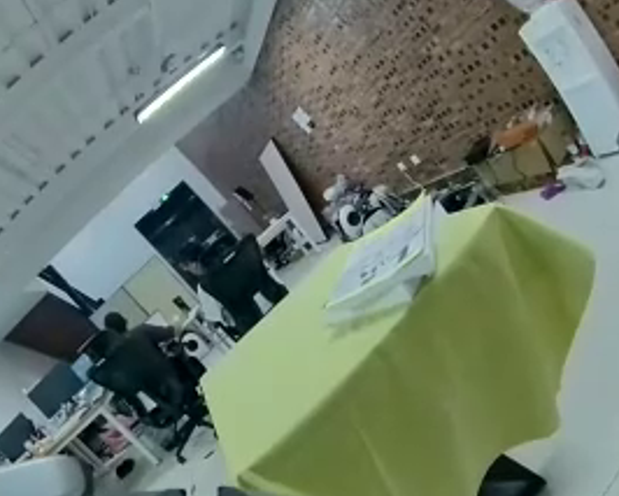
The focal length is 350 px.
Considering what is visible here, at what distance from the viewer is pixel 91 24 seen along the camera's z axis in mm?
2219

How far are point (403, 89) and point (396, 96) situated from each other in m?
0.125

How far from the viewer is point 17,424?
2.480 m

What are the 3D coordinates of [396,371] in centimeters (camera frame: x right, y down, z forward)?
(13.7, 17.8, 52.3)

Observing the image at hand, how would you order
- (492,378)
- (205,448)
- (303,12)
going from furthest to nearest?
1. (303,12)
2. (205,448)
3. (492,378)

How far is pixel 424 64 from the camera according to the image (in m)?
2.938

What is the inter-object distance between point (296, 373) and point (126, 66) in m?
3.600

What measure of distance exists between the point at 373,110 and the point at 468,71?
1.198 m

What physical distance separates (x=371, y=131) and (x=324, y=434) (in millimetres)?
3891

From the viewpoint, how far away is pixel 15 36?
1.689 meters

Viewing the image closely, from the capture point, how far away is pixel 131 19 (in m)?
2.397

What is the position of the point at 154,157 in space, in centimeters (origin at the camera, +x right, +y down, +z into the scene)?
(-193.3, -125.1, 433.3)

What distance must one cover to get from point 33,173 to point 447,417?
4013mm

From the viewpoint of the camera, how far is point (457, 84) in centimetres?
285.6

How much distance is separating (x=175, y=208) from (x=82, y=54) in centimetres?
330.6

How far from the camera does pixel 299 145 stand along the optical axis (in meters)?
5.236

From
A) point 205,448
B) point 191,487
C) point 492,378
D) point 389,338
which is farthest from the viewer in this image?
point 205,448

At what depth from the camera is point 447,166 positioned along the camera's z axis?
3497mm

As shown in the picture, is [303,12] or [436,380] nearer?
[436,380]

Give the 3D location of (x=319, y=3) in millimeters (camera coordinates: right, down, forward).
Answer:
(209, -2270, 3188)

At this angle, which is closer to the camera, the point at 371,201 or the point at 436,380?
the point at 436,380

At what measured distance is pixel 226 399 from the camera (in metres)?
0.691

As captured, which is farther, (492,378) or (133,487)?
(133,487)
